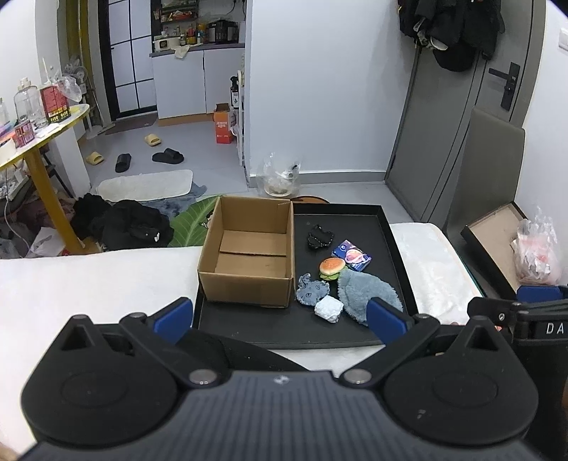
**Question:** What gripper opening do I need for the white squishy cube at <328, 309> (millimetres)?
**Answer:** 46 millimetres

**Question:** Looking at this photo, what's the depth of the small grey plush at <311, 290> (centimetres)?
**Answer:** 48.2 centimetres

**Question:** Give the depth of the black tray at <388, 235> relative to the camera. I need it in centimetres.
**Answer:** 59.2 centimetres

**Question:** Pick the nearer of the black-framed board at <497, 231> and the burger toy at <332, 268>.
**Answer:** the burger toy

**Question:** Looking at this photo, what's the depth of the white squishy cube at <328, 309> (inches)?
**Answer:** 17.5 inches

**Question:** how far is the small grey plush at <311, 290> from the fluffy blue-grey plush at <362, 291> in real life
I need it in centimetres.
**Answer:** 9.6 centimetres

